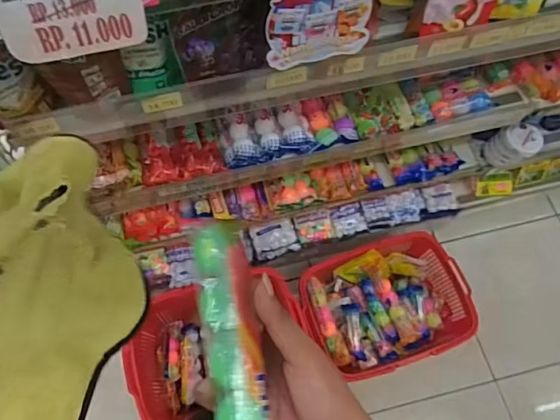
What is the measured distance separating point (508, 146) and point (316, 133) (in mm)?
499

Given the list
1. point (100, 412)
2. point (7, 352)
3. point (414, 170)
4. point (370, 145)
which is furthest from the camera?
point (100, 412)

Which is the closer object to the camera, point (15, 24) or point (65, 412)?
point (65, 412)

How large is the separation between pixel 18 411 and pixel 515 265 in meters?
1.362

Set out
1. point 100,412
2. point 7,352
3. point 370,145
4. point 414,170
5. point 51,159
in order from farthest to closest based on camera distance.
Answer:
point 100,412
point 414,170
point 370,145
point 51,159
point 7,352

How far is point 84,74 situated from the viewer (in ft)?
1.792

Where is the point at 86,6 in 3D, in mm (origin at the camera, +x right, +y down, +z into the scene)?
(-176, -186, 417)

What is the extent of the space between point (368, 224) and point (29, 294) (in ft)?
3.632

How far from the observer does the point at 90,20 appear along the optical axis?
42.6 centimetres

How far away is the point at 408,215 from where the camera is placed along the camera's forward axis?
1.337 m

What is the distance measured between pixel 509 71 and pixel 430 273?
1.887 ft

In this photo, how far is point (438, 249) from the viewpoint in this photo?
50.40 inches

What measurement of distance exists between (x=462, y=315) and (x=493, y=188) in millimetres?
398

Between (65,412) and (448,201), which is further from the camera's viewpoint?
(448,201)

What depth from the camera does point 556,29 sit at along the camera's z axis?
0.692m

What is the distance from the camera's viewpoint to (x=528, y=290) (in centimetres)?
135.4

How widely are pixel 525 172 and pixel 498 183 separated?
79 mm

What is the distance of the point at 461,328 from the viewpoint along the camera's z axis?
1.219 metres

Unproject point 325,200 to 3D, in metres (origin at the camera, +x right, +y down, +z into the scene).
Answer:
(0.102, -0.023, 1.097)

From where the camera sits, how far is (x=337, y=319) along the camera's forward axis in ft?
3.998

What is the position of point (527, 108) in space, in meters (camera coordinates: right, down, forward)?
(0.482, -0.200, 0.957)

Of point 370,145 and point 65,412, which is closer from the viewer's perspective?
point 65,412

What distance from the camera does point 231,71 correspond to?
2.038ft
